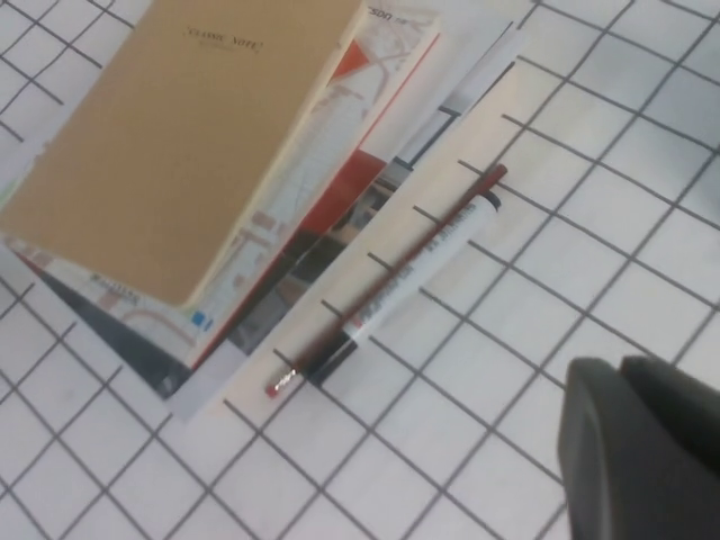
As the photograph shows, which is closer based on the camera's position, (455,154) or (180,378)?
(180,378)

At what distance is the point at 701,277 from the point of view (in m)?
0.347

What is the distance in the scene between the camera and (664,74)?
396mm

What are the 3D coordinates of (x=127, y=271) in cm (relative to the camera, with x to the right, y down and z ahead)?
(-11.9, -0.3, 36.3)

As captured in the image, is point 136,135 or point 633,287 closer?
point 633,287

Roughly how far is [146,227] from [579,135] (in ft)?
0.819

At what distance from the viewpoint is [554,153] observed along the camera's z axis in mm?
393

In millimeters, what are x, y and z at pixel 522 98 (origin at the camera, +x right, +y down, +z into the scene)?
(104, -109, 413)

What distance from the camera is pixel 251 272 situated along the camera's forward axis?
1.157 ft

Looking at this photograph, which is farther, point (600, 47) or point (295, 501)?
point (600, 47)

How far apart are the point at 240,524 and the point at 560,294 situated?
0.674 ft

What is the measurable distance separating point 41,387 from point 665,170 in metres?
0.380

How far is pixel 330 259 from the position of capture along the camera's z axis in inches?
14.15

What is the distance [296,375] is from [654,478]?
12.17 inches

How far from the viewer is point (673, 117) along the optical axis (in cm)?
38.5

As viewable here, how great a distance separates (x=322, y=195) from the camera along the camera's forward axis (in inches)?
14.69

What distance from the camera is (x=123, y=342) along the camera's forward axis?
0.360 metres

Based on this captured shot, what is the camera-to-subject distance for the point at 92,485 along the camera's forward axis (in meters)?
0.379

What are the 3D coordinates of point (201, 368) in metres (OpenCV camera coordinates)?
(-0.076, 0.046, 0.346)

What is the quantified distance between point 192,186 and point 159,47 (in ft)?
0.349

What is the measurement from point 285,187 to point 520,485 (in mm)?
192
